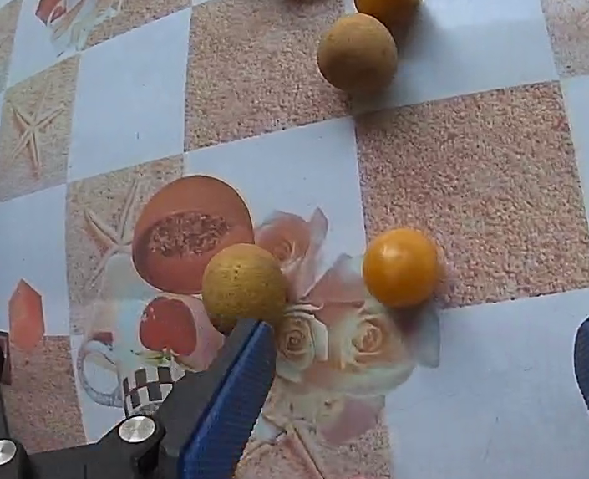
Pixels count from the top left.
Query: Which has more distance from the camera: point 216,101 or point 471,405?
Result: point 216,101
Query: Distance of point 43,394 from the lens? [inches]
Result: 8.2
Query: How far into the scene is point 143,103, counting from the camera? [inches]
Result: 7.7
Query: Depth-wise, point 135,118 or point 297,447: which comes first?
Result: point 297,447
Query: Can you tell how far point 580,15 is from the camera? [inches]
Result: 5.2
